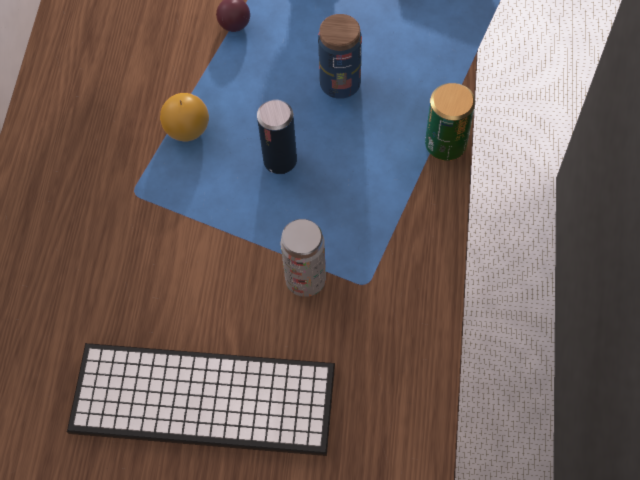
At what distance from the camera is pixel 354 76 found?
1.581 metres

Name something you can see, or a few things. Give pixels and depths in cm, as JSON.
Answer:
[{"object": "can", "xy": [449, 121], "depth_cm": 146.9}, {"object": "keyboard", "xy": [203, 399], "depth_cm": 138.8}]

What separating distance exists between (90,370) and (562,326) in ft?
3.691

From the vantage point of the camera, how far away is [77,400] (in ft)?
4.575

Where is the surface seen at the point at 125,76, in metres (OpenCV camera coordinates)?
(-0.321, -0.270, 1.658)

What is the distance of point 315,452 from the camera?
4.445 feet

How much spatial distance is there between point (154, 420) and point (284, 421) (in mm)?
178

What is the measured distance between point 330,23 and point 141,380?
0.599 m

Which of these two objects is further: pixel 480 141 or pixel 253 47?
pixel 480 141

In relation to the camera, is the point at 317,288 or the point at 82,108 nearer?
the point at 317,288

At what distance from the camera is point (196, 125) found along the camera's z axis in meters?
1.550

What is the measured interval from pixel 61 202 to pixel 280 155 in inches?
13.77

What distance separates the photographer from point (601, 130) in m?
1.926

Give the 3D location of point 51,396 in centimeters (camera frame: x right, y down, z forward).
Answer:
(-37.7, 22.0, 141.3)

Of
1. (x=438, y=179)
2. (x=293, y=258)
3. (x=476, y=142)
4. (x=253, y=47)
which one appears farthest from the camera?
(x=476, y=142)

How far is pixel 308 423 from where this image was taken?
4.495ft

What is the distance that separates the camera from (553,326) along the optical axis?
2255 mm

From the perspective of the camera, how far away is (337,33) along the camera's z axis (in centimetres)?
151.2
